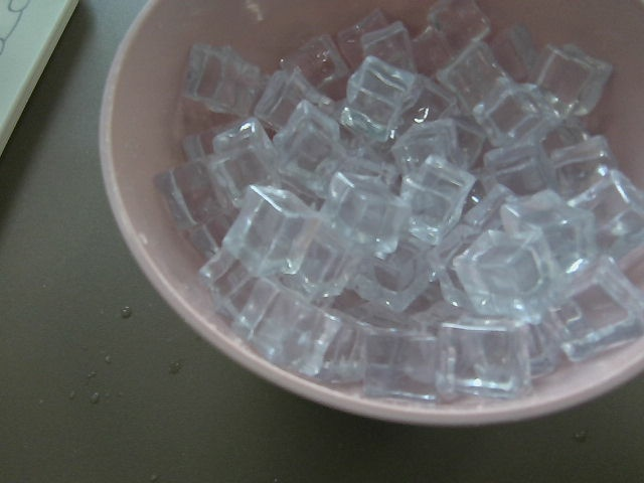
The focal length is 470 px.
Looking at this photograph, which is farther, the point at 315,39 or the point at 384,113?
the point at 315,39

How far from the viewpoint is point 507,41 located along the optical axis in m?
0.202

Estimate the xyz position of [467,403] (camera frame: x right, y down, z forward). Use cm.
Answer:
(4.1, 4.5, 13.4)

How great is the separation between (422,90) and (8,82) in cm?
23.3

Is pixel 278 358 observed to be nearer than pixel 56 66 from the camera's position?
Yes

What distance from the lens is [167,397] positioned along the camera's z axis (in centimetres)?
20.5

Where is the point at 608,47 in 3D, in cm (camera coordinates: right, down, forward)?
(11.4, -7.8, 18.5)

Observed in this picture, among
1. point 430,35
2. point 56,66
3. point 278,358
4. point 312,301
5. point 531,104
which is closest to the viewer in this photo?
point 278,358

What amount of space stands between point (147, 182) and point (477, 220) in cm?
12.1

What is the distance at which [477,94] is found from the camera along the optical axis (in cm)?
19.8

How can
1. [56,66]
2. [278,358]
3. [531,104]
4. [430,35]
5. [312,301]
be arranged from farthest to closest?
1. [56,66]
2. [430,35]
3. [531,104]
4. [312,301]
5. [278,358]

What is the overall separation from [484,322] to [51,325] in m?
0.190

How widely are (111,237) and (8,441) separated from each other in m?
0.098

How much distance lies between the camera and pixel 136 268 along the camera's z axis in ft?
0.748

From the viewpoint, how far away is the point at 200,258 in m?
0.178

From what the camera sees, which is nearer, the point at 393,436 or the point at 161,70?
the point at 161,70

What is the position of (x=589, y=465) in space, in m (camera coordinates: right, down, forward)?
(0.112, 0.093, 0.196)

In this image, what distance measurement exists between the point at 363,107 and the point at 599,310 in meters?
0.113

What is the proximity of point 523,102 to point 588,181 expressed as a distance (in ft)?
0.131

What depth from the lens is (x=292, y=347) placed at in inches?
5.73

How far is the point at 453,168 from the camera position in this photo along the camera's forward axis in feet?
0.559

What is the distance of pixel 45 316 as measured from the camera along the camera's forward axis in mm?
218

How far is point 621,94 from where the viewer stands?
18.5cm
